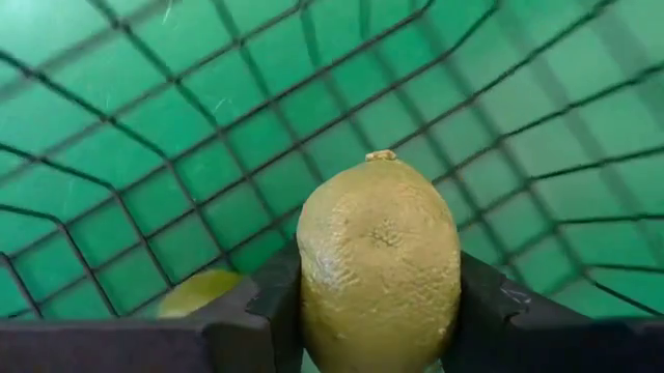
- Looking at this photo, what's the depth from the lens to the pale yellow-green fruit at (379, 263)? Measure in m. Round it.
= 0.08
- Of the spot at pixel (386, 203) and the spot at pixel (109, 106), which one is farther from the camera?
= spot at pixel (109, 106)
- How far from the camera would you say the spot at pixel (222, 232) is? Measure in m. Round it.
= 0.16
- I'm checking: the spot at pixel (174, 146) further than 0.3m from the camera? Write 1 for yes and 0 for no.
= 0
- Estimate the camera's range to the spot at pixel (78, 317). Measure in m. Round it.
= 0.16
